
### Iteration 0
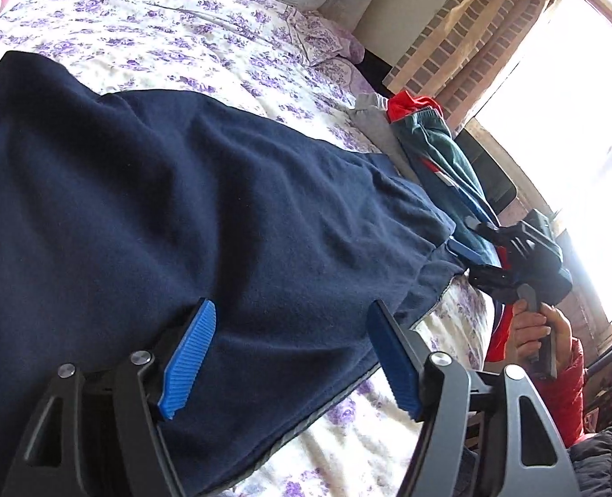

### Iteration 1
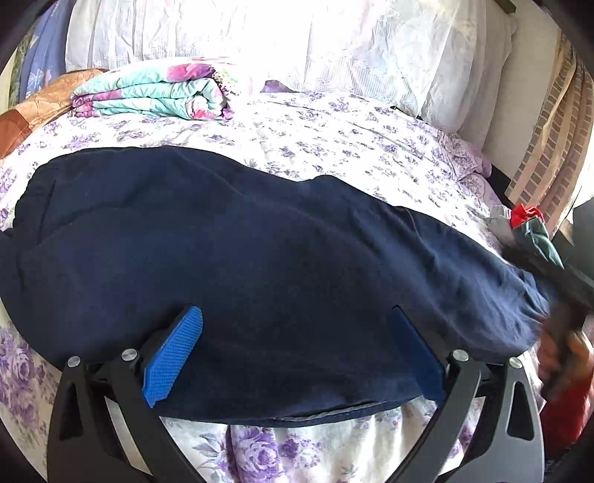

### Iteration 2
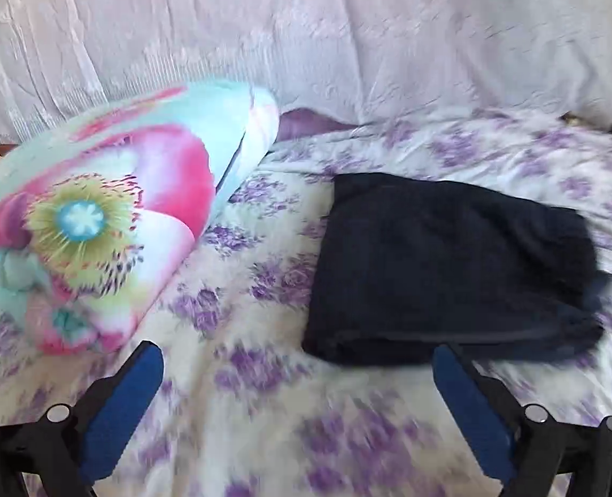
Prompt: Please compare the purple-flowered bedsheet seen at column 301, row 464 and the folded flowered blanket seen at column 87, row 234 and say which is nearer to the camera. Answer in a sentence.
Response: That would be the purple-flowered bedsheet.

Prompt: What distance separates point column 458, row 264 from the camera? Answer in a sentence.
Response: I'd estimate 23.7cm.

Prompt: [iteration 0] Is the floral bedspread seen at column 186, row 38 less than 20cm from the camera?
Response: no

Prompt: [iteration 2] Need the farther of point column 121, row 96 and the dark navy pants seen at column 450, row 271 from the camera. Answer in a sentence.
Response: Point column 121, row 96, it's more distant.

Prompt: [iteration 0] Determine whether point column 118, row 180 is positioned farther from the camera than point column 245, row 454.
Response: yes

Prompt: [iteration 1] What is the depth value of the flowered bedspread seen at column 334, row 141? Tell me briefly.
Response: Around 49.4cm.

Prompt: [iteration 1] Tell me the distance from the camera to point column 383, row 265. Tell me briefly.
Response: About 18.4cm.

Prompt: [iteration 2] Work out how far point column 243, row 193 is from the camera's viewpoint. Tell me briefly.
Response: About 39.8cm.

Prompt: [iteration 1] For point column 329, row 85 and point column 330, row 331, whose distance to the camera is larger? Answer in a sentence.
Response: Point column 329, row 85 is the farther one.

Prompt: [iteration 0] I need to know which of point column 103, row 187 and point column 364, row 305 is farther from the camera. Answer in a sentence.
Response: Point column 364, row 305 is further away.

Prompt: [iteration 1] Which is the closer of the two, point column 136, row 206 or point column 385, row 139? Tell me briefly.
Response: Point column 136, row 206, I think.

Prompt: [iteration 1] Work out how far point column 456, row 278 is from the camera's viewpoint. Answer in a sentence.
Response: I'd say 19.6cm.

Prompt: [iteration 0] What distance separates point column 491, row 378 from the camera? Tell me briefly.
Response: Roughly 7.3cm.

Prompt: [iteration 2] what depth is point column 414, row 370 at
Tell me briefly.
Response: Estimated at 20.0cm.

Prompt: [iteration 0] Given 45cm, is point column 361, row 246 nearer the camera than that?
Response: yes

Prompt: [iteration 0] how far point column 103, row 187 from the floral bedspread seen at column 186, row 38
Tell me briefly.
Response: Roughly 41.4cm in a straight line.

